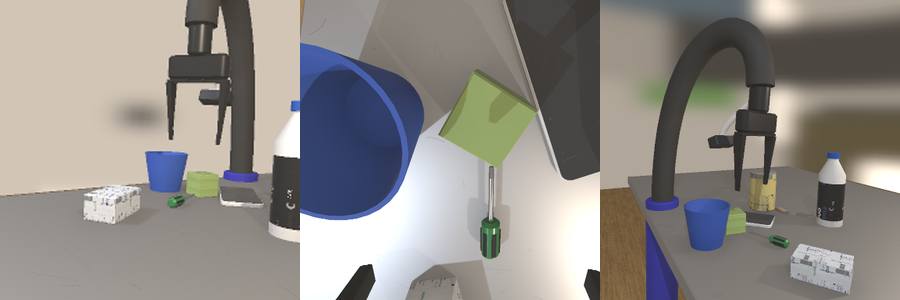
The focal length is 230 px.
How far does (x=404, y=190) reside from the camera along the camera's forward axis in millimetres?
222

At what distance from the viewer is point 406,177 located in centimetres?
21.7

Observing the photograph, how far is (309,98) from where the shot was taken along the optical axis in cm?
16.5

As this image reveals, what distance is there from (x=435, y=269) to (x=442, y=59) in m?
0.208

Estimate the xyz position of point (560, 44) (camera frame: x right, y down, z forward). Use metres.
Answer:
(0.075, -0.072, 0.149)

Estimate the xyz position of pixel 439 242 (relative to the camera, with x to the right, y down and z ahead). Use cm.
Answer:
(-0.9, 9.2, 23.7)

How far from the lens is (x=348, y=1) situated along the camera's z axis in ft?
0.569

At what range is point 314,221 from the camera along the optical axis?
0.826ft

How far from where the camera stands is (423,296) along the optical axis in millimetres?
241

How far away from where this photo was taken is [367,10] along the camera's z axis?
0.173 m

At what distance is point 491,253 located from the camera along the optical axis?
0.210 metres

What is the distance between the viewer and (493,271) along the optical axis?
24.0cm

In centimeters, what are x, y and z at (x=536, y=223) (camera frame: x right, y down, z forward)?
(8.2, 7.0, 21.1)
